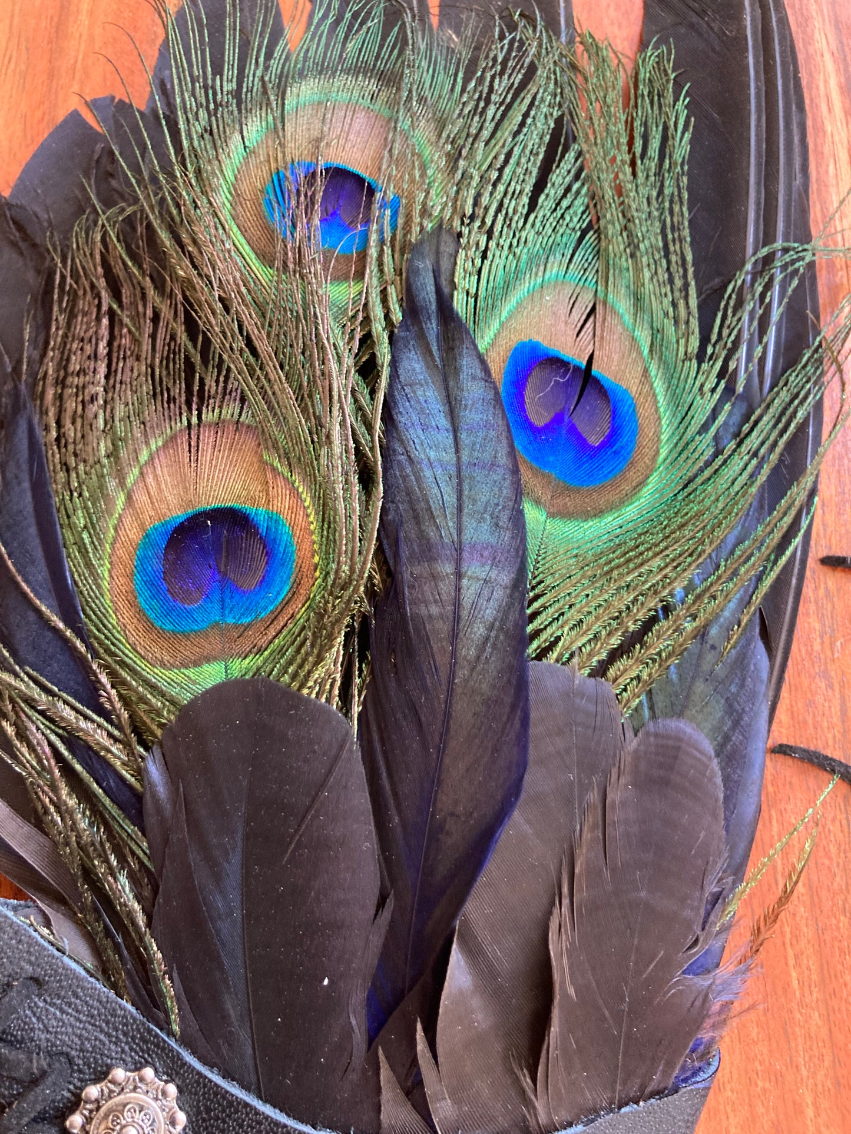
Please, the length of the black feather at (445, 631)? Reply in plain English.
Best guess, 13.9 cm.
I'm about to grab the black feather at (445, 631). How wide is it? Reply in plain English.
That'd be about 2.6 cm.
To grasp the blue eye spot of peacock feather at (214, 567), what opening width is needed? Reply in plain English.
Around 3.0 cm, I'd say.
Could you estimate how far the black feather at (445, 631) is from the camera? Reply in plain English.
Close to 22.4 cm.
